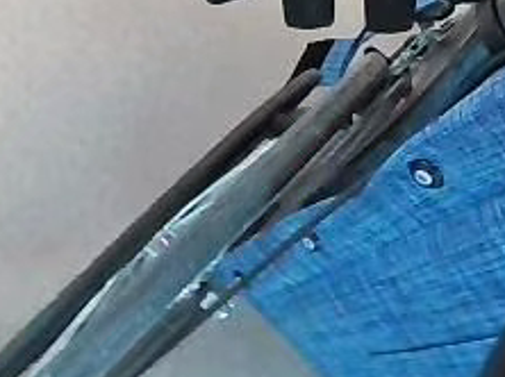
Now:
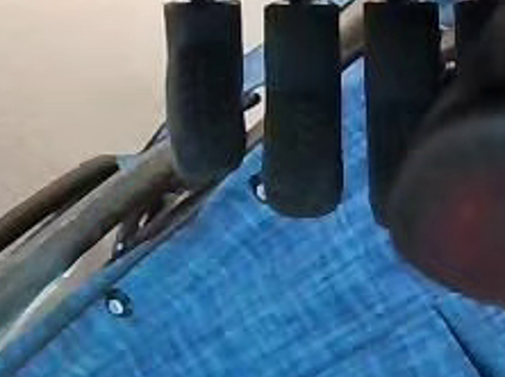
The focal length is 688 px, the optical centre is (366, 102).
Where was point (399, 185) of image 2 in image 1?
on the gripper
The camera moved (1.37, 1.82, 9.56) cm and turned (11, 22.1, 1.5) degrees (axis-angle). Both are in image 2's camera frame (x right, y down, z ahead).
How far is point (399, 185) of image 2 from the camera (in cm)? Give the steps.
Match in image 1: it moves with the camera, so can't triangulate
Depth by eye ≈ 8.0 cm
